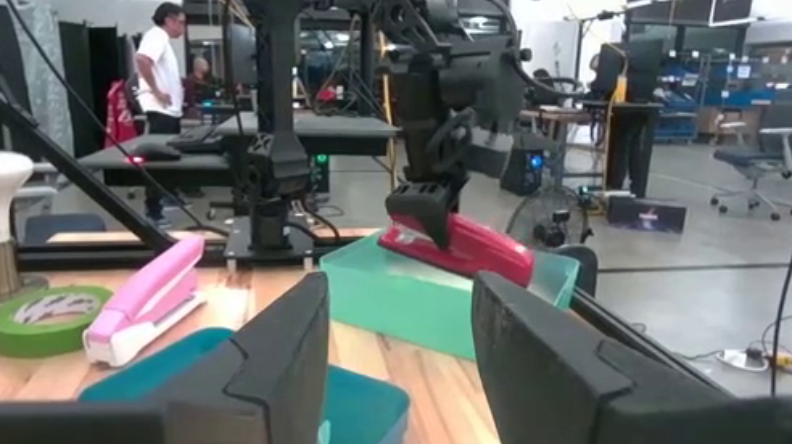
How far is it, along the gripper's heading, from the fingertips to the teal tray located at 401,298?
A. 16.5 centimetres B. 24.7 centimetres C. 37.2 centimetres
C
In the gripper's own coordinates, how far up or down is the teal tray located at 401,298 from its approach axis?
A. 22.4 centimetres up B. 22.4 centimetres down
B
